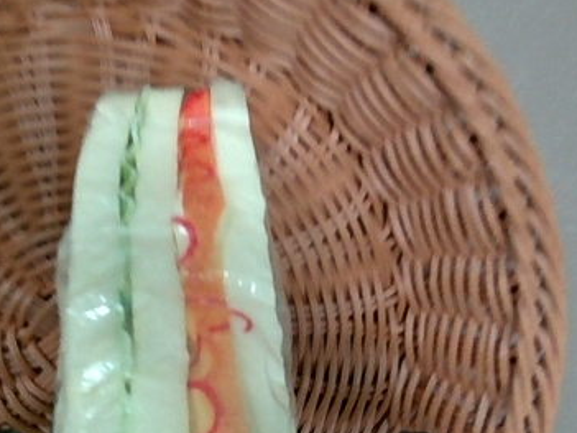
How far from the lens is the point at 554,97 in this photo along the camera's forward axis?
235mm

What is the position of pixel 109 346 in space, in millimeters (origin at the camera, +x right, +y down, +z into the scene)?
(-40, 29, 139)

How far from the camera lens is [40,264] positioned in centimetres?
21.3

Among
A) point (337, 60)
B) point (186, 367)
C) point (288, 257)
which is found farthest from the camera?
point (288, 257)

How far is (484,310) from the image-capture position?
204 millimetres

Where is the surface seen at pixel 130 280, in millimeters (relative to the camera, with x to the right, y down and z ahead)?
(-38, 15, 151)

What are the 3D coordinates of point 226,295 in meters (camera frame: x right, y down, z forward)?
(-0.015, 0.019, 0.151)

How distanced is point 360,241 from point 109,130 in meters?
0.092

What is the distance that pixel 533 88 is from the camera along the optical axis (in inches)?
9.19

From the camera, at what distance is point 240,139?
185mm

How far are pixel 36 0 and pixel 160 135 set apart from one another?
62mm

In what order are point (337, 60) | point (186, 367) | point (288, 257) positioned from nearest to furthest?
point (186, 367), point (337, 60), point (288, 257)

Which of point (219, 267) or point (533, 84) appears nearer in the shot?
point (219, 267)

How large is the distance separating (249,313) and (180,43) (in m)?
0.100

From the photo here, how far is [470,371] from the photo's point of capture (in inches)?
8.25

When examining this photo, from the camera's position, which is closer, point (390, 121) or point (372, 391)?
point (390, 121)

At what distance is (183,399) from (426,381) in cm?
11.6

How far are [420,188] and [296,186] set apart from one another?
0.041 meters

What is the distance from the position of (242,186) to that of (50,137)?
77 mm

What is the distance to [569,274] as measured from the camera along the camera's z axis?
24.8cm

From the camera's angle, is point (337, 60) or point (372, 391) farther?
point (372, 391)

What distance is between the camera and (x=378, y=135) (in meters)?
0.208

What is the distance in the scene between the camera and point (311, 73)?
20.3cm
